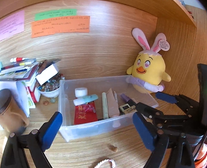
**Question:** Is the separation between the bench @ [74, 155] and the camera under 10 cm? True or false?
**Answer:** false

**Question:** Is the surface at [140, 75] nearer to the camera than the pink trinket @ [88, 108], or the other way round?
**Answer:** I'd say the pink trinket @ [88, 108].

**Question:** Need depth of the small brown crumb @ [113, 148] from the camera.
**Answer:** 18.4 cm.

